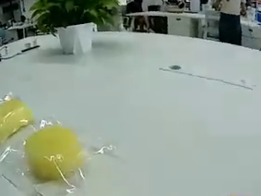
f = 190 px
Prompt: need distance the round block at 53,153 to pixel 216,103
I need it in centimetres. Digits only.
Response: 33.6

Prompt: How far off is the potted plant at 75,17 from whoever took this picture in centimetres? Digits only.
Response: 71.1

Prompt: Camera distance of pixel 194,31 in centimetres? Digits only.
Response: 299.8

Prompt: What's the camera's distance to pixel 216,103 in centimetres? Digits only.
Response: 39.4

Prompt: What distance separates pixel 149,122 from the potted plant at 75,17 in centimetres? Digits only.
Response: 58.0

Prompt: Let me know whether pixel 227,33 is farther from the camera than 300cm. (yes/no)
Response: no

Prompt: What's the z-distance of pixel 255,156 from the camera in centimetres? Digits only.
Response: 24.8

